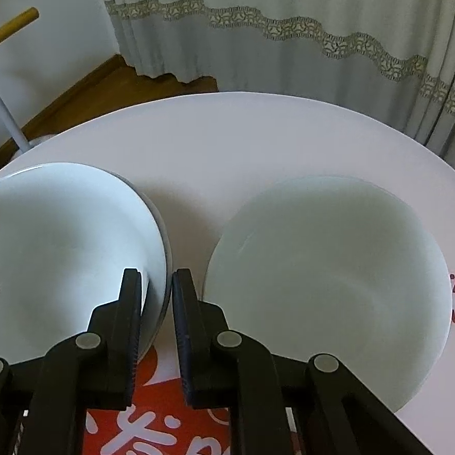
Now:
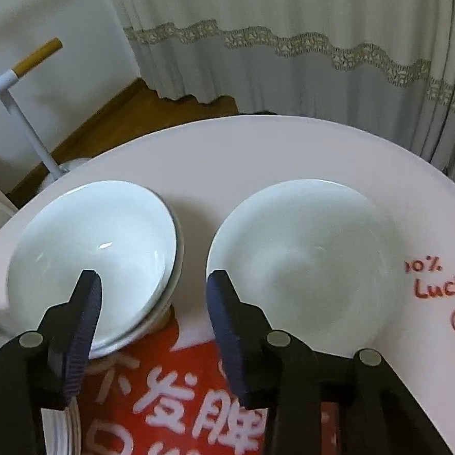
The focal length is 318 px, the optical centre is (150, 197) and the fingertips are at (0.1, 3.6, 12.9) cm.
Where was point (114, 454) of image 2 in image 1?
out of view
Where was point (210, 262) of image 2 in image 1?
[212, 270]
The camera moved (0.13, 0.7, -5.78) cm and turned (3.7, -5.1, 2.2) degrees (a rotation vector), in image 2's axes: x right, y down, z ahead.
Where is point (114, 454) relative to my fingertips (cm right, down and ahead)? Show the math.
In image 1: out of view, so can't triangulate
Depth by eye ≈ 16.5 cm
Right of the camera ≈ -2.5 cm
Down from the camera ≈ 17.7 cm
Offset = (right, down, depth) - fingertips = (-2.5, 17.7, 16.5) - (0.1, 3.6, 12.9) = (-2.6, 14.1, 3.6) cm
Is that point where the fingertips would close? no
